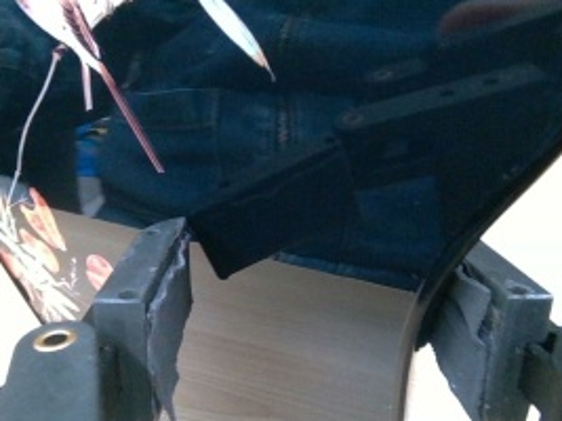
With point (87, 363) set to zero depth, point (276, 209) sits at 3 centimeters.
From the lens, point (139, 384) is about 7 centimeters away.
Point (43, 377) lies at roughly 6 centimeters from the camera.
